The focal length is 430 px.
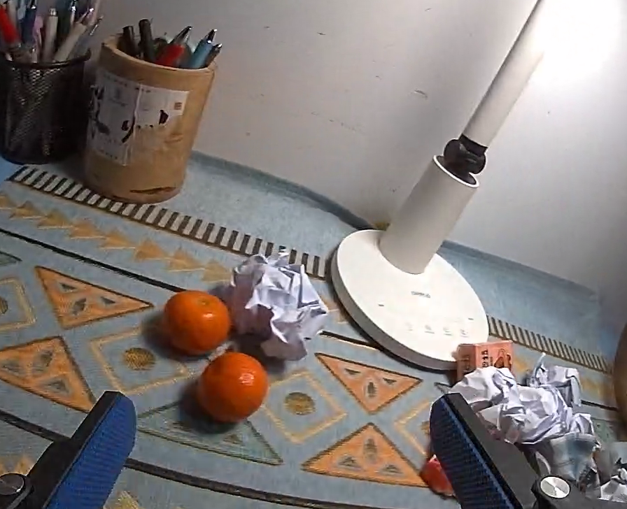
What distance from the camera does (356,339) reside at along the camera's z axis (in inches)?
12.49

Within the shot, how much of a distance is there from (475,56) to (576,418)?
0.321 m

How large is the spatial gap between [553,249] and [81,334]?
1.631 feet

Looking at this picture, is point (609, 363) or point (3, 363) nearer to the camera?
point (3, 363)

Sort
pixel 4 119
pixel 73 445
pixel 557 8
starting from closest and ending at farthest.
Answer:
pixel 73 445
pixel 557 8
pixel 4 119

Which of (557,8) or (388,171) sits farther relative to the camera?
(388,171)

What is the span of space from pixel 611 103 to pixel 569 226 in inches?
6.17

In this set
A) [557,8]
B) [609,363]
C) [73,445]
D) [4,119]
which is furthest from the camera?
[609,363]

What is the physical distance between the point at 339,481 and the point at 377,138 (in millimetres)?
303

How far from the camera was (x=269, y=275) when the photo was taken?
26.6 cm

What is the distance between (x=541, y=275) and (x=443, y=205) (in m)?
0.237

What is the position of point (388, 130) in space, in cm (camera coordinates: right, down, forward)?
(7.2, -11.8, 39.5)

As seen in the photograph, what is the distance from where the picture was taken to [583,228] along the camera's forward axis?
17.66 inches

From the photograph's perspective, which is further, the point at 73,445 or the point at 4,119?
the point at 4,119

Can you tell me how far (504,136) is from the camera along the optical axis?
39.2 cm

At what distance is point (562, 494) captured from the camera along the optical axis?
6.3 cm

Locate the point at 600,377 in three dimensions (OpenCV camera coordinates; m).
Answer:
(0.358, 0.144, 0.429)

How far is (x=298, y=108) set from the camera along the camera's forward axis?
383 millimetres

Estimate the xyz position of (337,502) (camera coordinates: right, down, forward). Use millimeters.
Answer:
(16, 136, 208)

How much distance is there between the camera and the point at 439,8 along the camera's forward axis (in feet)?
1.063

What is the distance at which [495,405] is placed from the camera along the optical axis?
257 mm

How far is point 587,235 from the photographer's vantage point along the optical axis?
17.88 inches

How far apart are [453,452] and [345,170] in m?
0.350
